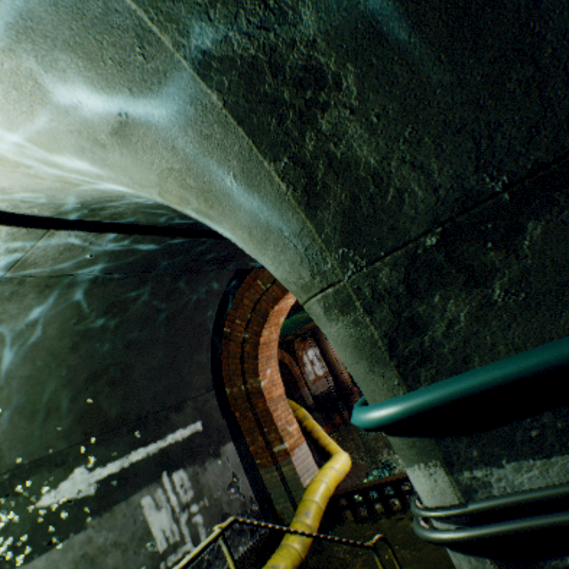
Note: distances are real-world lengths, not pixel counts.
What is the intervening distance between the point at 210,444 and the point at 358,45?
696 centimetres

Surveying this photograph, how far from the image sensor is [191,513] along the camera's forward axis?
6.57 meters

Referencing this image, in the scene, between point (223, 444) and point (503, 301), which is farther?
point (223, 444)

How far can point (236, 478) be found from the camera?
7.64 metres

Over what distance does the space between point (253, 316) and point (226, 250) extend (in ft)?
7.76

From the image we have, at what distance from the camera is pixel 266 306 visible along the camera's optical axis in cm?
805

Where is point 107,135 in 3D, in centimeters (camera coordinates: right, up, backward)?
(-80, 66, -206)

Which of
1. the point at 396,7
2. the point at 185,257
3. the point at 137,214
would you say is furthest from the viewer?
the point at 185,257

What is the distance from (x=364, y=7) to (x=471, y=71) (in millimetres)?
414

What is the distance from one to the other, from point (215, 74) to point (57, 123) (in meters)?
0.80

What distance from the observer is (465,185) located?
1784 millimetres

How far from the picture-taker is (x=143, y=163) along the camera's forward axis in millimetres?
2153

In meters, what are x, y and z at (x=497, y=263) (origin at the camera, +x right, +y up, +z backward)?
(0.79, 0.07, -1.80)

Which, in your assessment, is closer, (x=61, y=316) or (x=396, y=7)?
(x=396, y=7)

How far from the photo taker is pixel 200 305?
24.1 ft

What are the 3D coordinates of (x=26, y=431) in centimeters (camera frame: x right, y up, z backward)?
(-296, -168, -500)

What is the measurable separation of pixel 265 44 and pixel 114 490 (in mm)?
5793

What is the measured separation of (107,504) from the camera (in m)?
5.58

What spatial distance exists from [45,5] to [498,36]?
1.54 meters

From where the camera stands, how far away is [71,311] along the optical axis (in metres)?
5.14

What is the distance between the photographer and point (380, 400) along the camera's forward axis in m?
2.13

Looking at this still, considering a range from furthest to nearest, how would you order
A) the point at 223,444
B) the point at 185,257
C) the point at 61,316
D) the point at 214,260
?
the point at 223,444 > the point at 214,260 > the point at 185,257 > the point at 61,316

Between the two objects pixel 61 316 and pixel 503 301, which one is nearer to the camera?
pixel 503 301
